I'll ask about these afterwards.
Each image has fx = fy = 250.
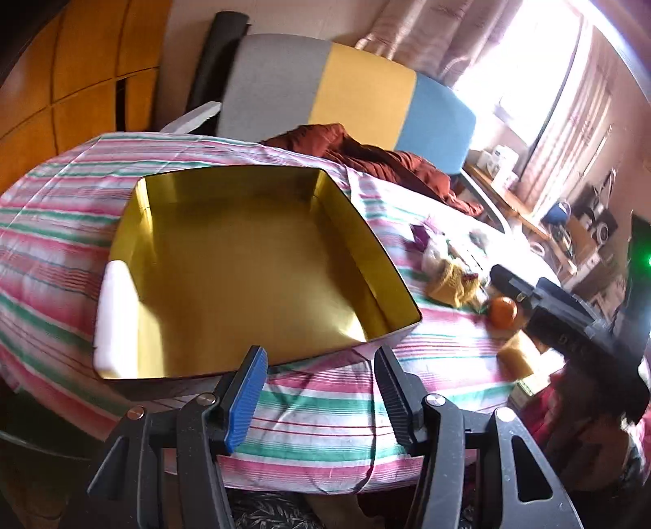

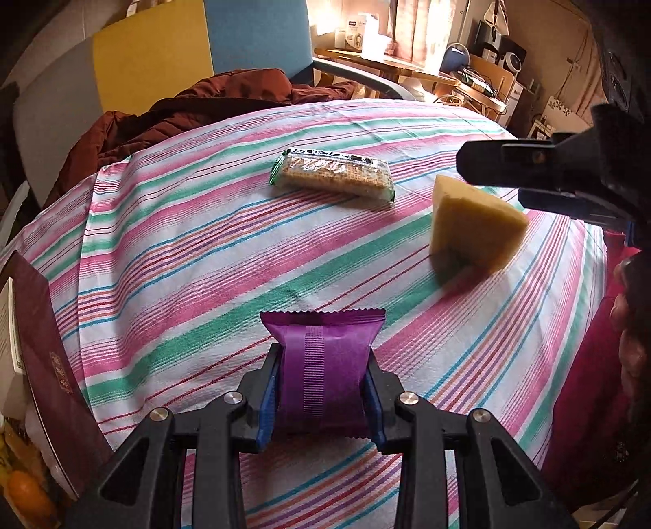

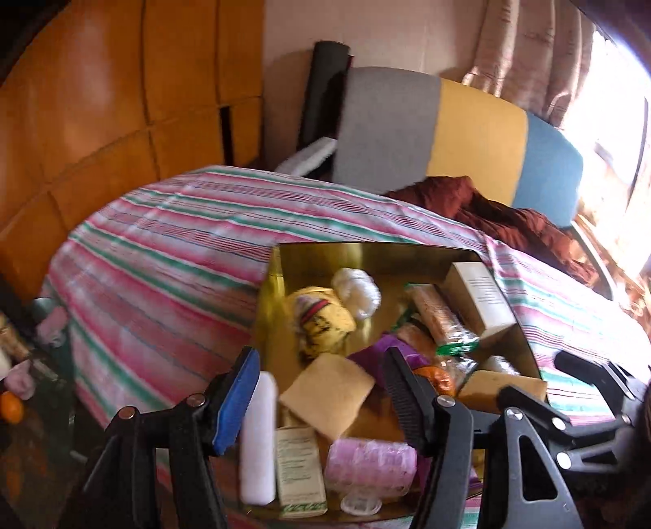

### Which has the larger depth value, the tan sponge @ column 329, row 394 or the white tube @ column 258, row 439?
the tan sponge

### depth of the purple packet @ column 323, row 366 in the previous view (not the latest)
0.088m

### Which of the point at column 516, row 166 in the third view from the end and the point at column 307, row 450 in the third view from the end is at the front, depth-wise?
the point at column 307, row 450 in the third view from the end

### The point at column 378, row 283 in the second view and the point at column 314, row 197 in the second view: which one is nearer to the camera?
the point at column 378, row 283 in the second view

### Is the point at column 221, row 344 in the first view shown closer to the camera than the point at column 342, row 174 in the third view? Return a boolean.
true

